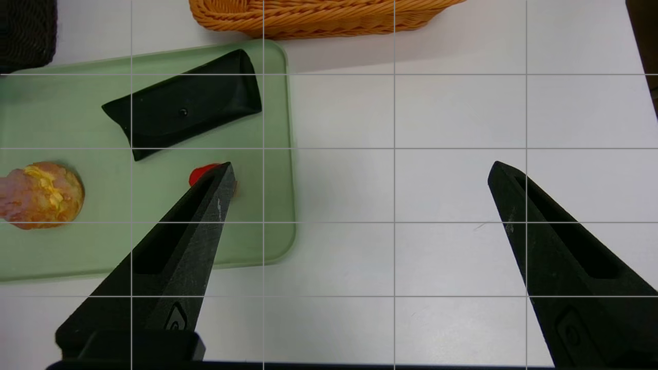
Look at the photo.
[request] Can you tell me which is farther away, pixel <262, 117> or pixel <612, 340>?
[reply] Measured from the camera, the farther of pixel <262, 117> and pixel <612, 340> is pixel <262, 117>.
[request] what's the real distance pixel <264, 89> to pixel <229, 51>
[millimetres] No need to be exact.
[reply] The distance separating pixel <264, 89> and pixel <229, 51> is roughly 69mm.
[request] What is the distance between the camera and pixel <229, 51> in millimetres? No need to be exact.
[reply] Along the camera's viewing axis, pixel <229, 51> is 419mm out.
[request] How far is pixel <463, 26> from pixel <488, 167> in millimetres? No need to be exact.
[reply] Straight-line distance, pixel <463, 26> to pixel <488, 167>: 179mm.
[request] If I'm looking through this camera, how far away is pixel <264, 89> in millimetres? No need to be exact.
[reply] Measured from the camera, pixel <264, 89> is 407mm away.
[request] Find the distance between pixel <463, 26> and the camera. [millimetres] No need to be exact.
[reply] The distance between the lens and pixel <463, 26> is 407mm.
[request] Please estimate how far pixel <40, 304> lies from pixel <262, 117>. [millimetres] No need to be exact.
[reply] The estimated distance from pixel <262, 117> to pixel <40, 304> is 333mm.
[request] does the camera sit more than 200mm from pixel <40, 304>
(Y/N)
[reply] Y
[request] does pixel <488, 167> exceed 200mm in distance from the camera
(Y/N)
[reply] Y
